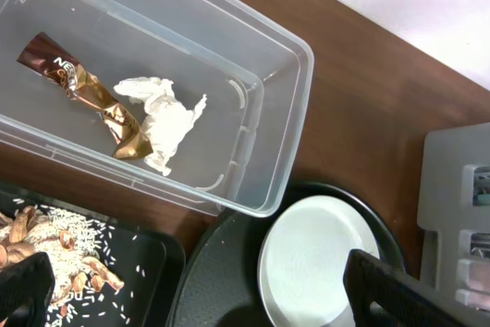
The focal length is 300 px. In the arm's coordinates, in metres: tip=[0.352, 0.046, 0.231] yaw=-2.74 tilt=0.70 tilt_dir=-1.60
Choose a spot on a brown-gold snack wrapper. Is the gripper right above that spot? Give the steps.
Brown-gold snack wrapper: pixel (45, 57)
Spot straight below the gripper: (125, 229)
Offset right in the image ≈ -0.085 m
Offset up in the image ≈ 0.157 m
Image right, in the arm's axes = (cos(yaw), sin(yaw)) = (cos(-2.74), sin(-2.74)) = (-0.920, -0.391)
Image up, in the arm's axes = (-sin(yaw), cos(yaw)) = (0.391, -0.920)
Move = offset right × image right + offset up × image up = -0.085 × (-0.920, -0.391) + 0.157 × (0.391, -0.920) = (0.140, -0.111) m
Goal = tip + move = (0.352, 0.046) + (0.140, -0.111) = (0.492, -0.065) m
Distance to move = √(0.140² + (-0.111)²) = 0.179 m
Lined up (within 0.02 m)? 0.179 ≥ 0.02, so no
